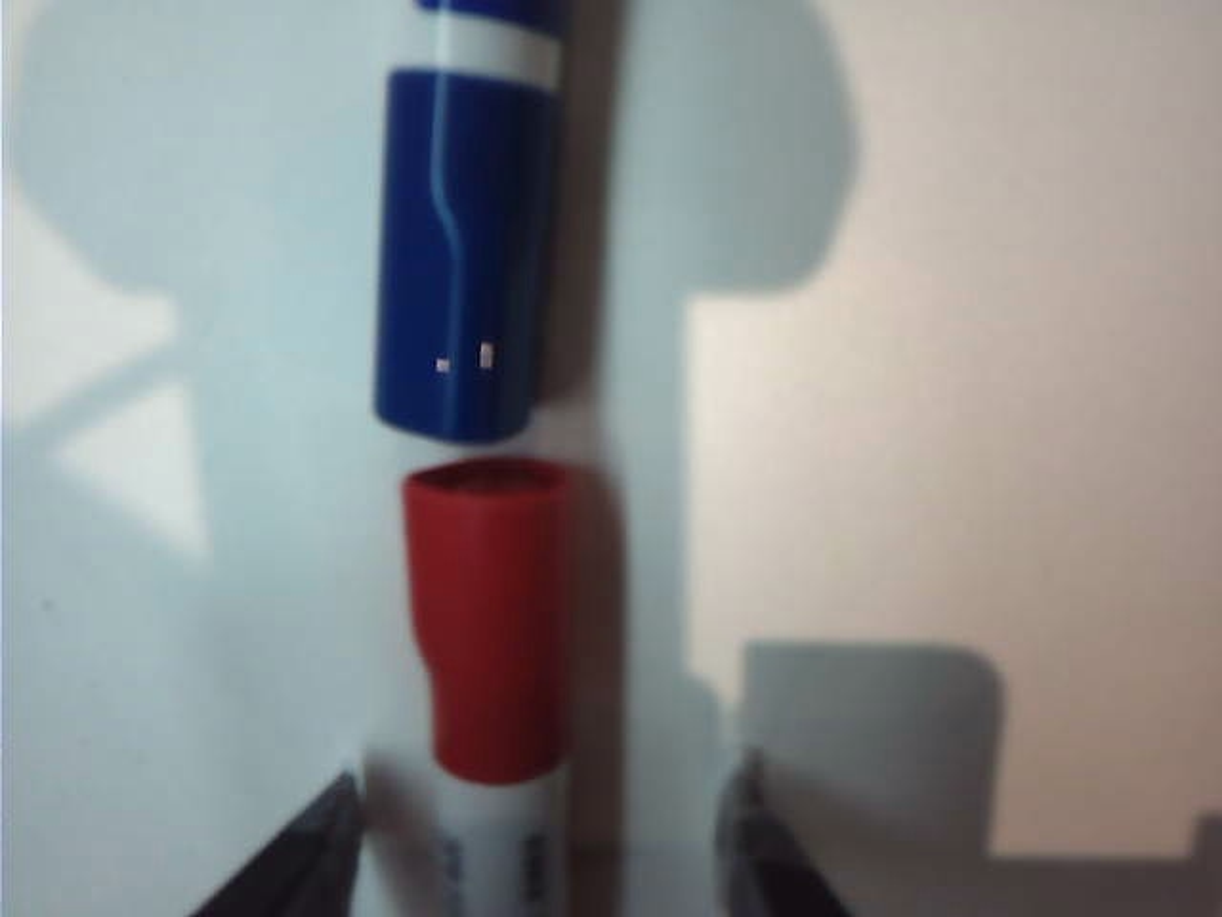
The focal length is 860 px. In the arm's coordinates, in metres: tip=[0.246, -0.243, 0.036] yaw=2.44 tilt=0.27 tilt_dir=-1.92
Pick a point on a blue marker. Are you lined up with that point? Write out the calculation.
Blue marker: at (472, 104)
Where the gripper would land: (542, 808)
Gap right in the picture ≈ -0.005 m
Gap up in the picture ≈ 0.071 m
Picture right, in the arm's axes = (cos(yaw), sin(yaw)) = (cos(2.44), sin(2.44)) = (-0.764, 0.645)
Picture up, in the arm's axes = (-sin(yaw), cos(yaw)) = (-0.645, -0.764)
Move = gap right * picture right + gap up * picture up = -0.005 * (-0.764, 0.645) + 0.071 * (-0.645, -0.764) = (-0.042, -0.057) m
Goal = tip + move = (0.246, -0.243) + (-0.042, -0.057) = (0.204, -0.300) m
Length of the move = sqrt((-0.042)^2 + (-0.057)^2) = 0.071 m
Lined up (within 0.02 m)? 0.071 >= 0.02, so no
